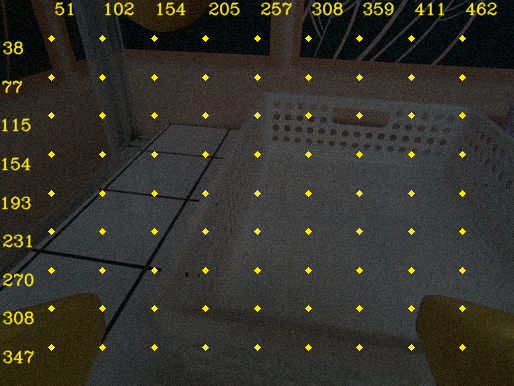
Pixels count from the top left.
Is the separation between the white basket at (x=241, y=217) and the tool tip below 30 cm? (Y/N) Y
